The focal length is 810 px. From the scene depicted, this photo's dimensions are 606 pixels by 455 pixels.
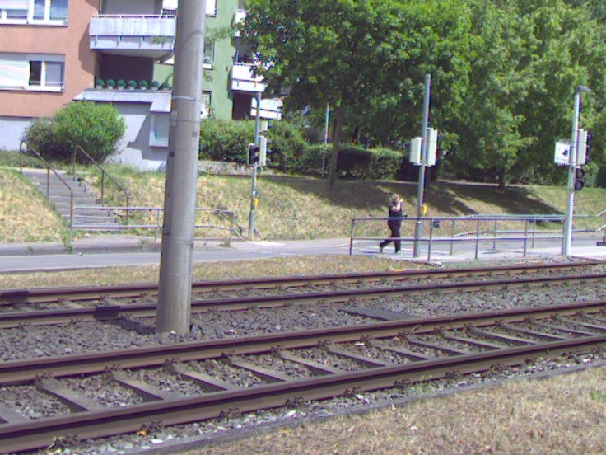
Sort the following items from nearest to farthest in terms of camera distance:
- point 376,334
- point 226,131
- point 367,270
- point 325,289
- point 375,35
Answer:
point 376,334, point 325,289, point 367,270, point 375,35, point 226,131

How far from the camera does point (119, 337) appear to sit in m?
7.74

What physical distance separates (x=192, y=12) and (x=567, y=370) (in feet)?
15.9

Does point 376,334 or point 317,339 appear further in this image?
point 376,334

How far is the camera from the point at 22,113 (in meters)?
33.6

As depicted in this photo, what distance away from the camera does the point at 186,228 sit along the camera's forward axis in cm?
867

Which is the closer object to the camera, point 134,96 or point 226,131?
point 134,96

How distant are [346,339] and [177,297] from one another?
72.3 inches

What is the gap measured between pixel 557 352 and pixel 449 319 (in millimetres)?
2202

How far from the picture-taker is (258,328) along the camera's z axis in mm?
9108

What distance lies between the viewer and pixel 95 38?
3323cm

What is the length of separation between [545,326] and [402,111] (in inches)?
973

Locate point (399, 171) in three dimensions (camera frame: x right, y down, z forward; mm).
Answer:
(4621, -2711, 42214)

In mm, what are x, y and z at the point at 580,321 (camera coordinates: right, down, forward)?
(3449, 1137, 11453)

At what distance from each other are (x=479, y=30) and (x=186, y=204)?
28027 millimetres

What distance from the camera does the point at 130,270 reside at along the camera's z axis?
12834mm

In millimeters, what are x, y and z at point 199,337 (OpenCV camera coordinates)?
(-978, 999, 7657)

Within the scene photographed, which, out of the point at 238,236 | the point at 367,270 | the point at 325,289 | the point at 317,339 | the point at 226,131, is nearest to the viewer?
the point at 317,339

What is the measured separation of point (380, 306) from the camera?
11.0 meters

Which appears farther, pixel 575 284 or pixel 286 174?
pixel 286 174

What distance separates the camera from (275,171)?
3343 cm

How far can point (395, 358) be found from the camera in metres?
7.18

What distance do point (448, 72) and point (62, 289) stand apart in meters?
22.7
